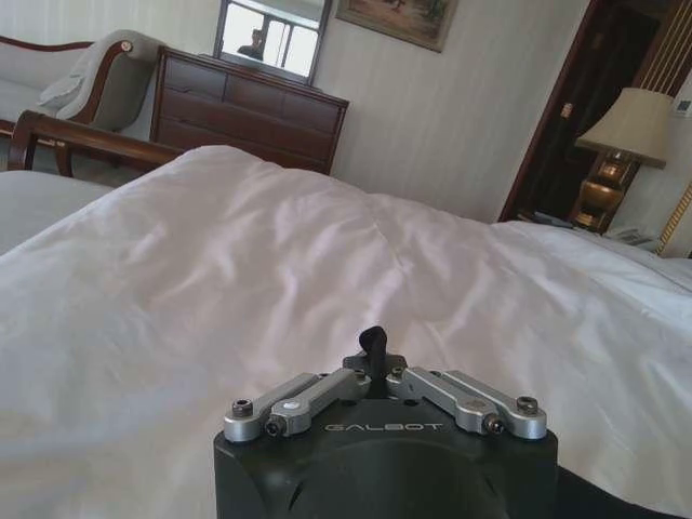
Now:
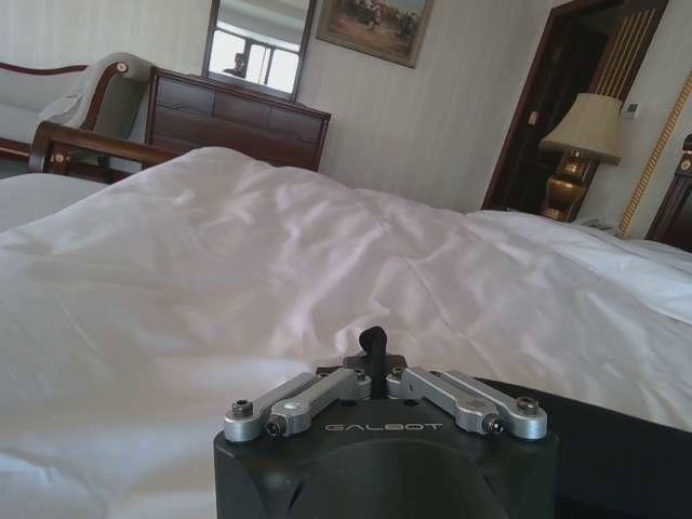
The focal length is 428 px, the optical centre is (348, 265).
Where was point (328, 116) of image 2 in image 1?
[345, 103]
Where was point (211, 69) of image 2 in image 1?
[224, 49]
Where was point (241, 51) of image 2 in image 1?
[259, 27]
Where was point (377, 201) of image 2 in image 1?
[396, 215]
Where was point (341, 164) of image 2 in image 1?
[358, 154]
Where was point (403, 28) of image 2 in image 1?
[431, 9]
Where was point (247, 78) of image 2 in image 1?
[263, 58]
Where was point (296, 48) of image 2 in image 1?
[316, 26]
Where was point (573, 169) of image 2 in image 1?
[611, 171]
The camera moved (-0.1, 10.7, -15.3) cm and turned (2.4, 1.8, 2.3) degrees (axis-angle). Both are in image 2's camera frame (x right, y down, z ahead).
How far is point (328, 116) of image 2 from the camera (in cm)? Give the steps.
In image 1: (345, 103)
Lens distortion: small
With the camera's turn undone = (345, 103) rotated by (-2.4, -1.8, -2.3) degrees = (326, 124)
Parallax in y = 124 - 116 = 8 px, too small to triangulate
Estimated depth ≈ 288.0 cm
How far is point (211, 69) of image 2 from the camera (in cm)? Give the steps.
In image 1: (224, 49)
Lens distortion: small
With the camera's turn undone = (224, 49) rotated by (-2.4, -1.8, -2.3) degrees = (204, 74)
Parallax in x = 204 - 211 = -7 px, too small to triangulate
Estimated depth ≈ 306.4 cm
